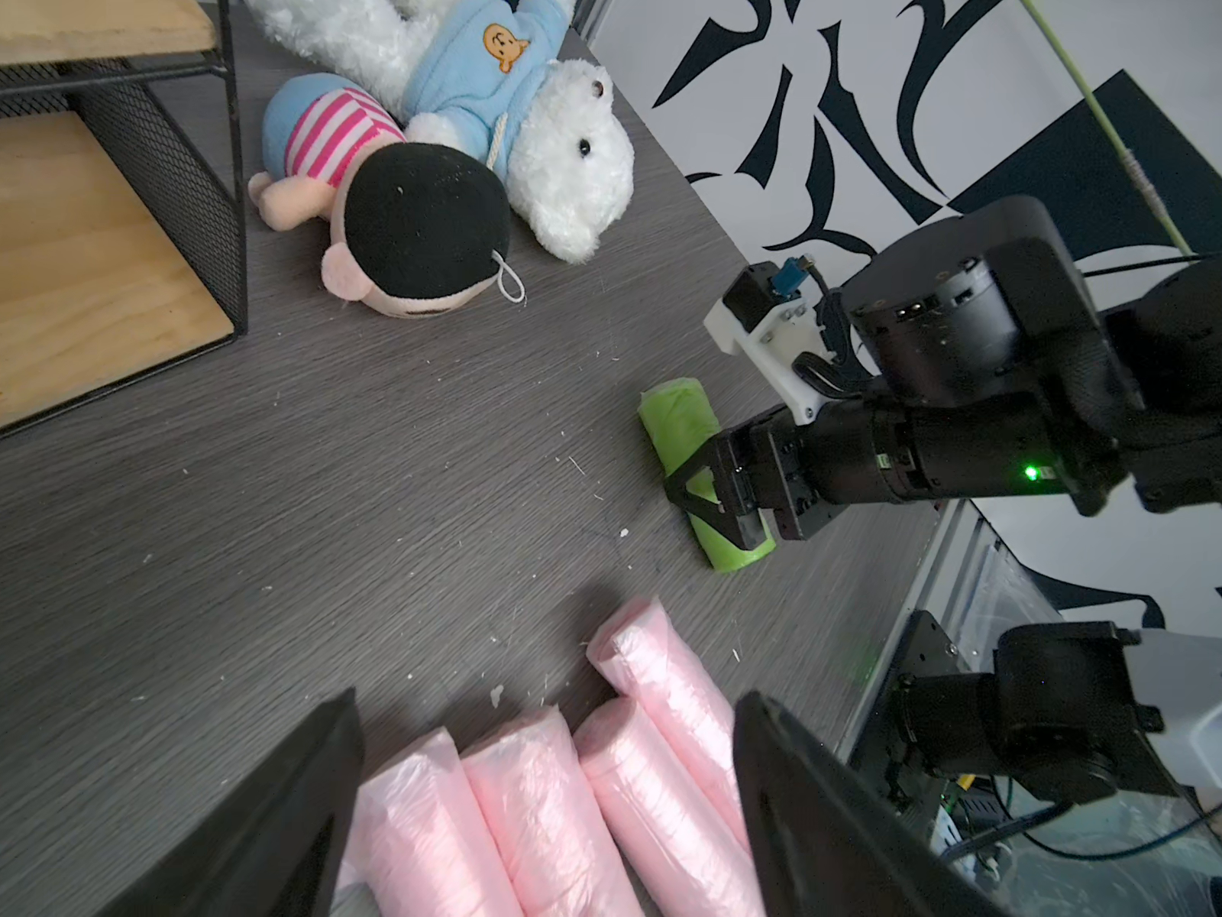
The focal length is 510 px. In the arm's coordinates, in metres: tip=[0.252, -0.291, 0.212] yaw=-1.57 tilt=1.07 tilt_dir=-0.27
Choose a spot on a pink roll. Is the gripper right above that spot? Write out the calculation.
Pink roll: pixel (532, 791)
Spot straight below the gripper: (363, 755)
Error right in the picture ≈ 0.070 m
Error up in the picture ≈ -0.014 m
Picture right, in the arm's axes = (cos(yaw), sin(yaw)) = (cos(-1.57), sin(-1.57)) = (0.001, -1.000)
Picture up, in the arm's axes = (-sin(yaw), cos(yaw)) = (1.000, 0.001)
Move = error right × picture right + error up × picture up = 0.070 × (0.001, -1.000) + (-0.014) × (1.000, 0.001) = (-0.014, -0.070) m
Goal = tip + move = (0.252, -0.291) + (-0.014, -0.070) = (0.238, -0.361) m
Distance to move = √((-0.014)² + (-0.070)²) = 0.071 m
Lined up (within 0.02 m)? 0.071 ≥ 0.02, so no
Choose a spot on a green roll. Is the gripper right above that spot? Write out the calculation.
Green roll: pixel (674, 409)
Spot straight below the gripper: (363, 755)
Error right in the picture ≈ 0.184 m
Error up in the picture ≈ 0.210 m
Picture right, in the arm's axes = (cos(yaw), sin(yaw)) = (cos(-1.57), sin(-1.57)) = (0.001, -1.000)
Picture up, in the arm's axes = (-sin(yaw), cos(yaw)) = (1.000, 0.001)
Move = error right × picture right + error up × picture up = 0.184 × (0.001, -1.000) + 0.210 × (1.000, 0.001) = (0.210, -0.184) m
Goal = tip + move = (0.252, -0.291) + (0.210, -0.184) = (0.462, -0.475) m
Distance to move = √(0.210² + (-0.184)²) = 0.279 m
Lined up (within 0.02 m)? 0.279 ≥ 0.02, so no
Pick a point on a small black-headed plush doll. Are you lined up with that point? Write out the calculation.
Small black-headed plush doll: pixel (415, 205)
Spot straight below the gripper: (363, 755)
Error right in the picture ≈ -0.029 m (measured in the arm's xy plane; from this camera angle, the point appears right of the landing spot)
Error up in the picture ≈ 0.244 m
Picture right, in the arm's axes = (cos(yaw), sin(yaw)) = (cos(-1.57), sin(-1.57)) = (0.001, -1.000)
Picture up, in the arm's axes = (-sin(yaw), cos(yaw)) = (1.000, 0.001)
Move = error right × picture right + error up × picture up = -0.029 × (0.001, -1.000) + 0.244 × (1.000, 0.001) = (0.244, 0.029) m
Goal = tip + move = (0.252, -0.291) + (0.244, 0.029) = (0.496, -0.262) m
Distance to move = √(0.244² + 0.029²) = 0.246 m
Lined up (within 0.02 m)? 0.246 ≥ 0.02, so no
